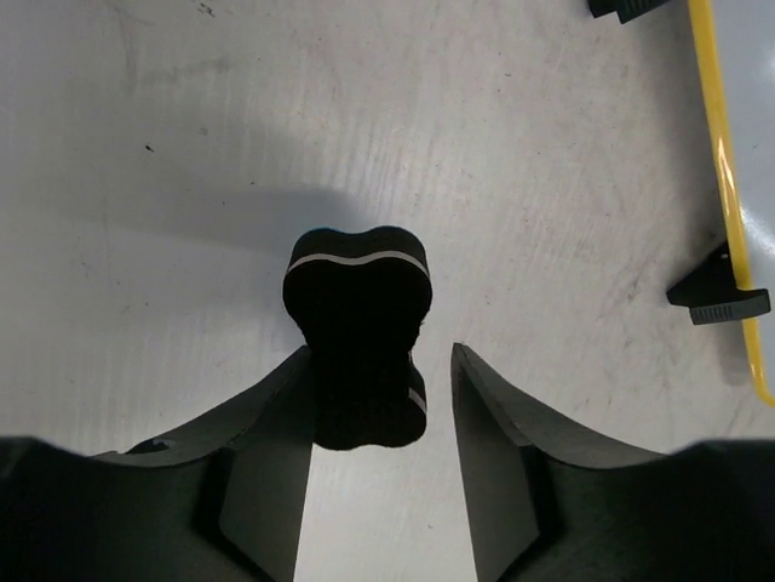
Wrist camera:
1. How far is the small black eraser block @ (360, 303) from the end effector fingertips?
2.7 cm
